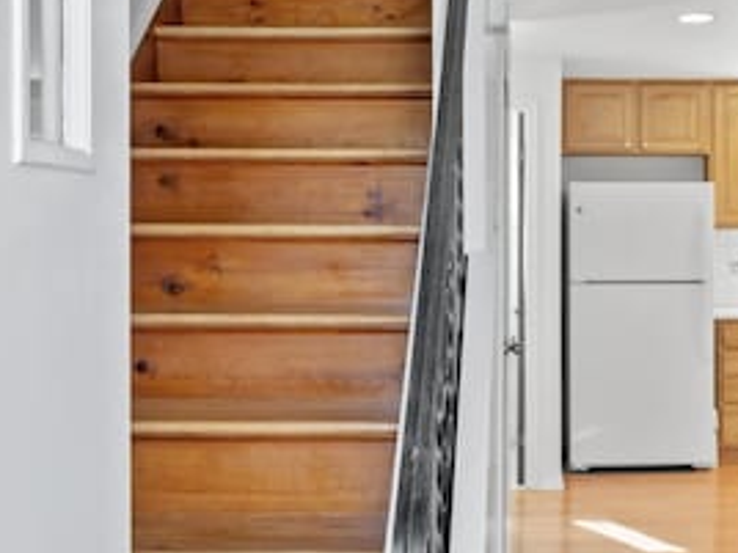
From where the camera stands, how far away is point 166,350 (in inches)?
115

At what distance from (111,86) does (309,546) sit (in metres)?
1.28

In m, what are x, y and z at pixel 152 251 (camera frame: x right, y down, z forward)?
(-0.47, -0.06, 3.07)

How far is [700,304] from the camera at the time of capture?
716 centimetres

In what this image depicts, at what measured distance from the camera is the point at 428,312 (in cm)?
180

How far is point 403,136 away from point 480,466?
1.25 m

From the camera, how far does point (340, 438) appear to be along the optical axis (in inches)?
101

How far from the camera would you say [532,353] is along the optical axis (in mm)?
6788

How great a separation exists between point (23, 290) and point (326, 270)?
2.00 metres

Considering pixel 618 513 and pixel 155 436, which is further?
pixel 618 513

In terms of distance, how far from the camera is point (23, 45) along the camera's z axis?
1047 millimetres

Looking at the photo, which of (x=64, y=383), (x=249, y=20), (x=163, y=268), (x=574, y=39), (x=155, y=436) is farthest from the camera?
(x=574, y=39)

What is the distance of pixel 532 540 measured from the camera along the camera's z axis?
226 inches

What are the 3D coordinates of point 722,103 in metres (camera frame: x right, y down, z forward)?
(2.00, -0.98, 7.46)

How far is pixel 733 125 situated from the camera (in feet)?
24.5

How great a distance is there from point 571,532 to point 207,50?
307 cm

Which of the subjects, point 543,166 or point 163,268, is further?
point 543,166

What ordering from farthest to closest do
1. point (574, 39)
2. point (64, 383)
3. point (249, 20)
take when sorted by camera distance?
1. point (574, 39)
2. point (249, 20)
3. point (64, 383)

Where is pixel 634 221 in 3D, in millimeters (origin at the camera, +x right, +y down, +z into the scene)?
(1426, -297, 7161)

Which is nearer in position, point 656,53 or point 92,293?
point 92,293

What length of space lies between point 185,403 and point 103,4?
1.71 m

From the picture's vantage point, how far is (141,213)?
3.29 m

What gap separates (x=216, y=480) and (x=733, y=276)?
5674 mm
